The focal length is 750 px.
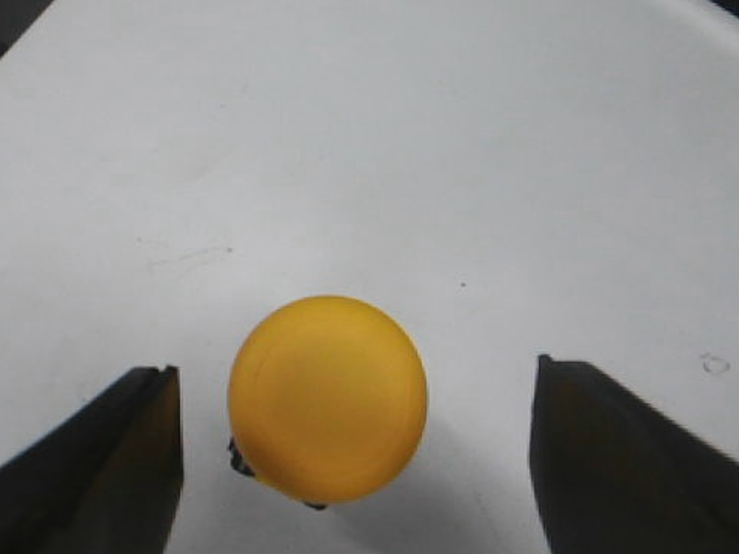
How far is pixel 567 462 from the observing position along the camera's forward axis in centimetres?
11.1

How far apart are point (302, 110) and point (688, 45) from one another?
0.452 feet

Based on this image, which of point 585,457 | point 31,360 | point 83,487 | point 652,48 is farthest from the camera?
point 652,48

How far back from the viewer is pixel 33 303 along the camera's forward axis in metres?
0.211

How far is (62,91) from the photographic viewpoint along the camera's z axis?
8.91 inches

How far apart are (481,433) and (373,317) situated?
88 mm

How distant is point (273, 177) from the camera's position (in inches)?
9.06

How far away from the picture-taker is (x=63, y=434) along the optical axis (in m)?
0.093

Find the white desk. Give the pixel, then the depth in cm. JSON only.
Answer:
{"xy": [371, 119], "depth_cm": 24.0}

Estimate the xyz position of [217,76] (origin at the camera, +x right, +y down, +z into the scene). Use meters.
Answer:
(-0.048, -0.063, 0.235)

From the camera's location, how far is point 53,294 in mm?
212

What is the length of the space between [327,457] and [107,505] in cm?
5.8

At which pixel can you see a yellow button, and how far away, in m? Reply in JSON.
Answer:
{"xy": [327, 396], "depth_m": 0.144}

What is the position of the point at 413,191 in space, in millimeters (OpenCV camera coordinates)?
(14, -27, 236)

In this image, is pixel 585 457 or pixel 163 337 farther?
pixel 163 337

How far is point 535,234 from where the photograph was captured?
0.782 feet

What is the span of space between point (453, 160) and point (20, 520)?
0.187 meters

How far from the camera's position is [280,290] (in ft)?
0.731
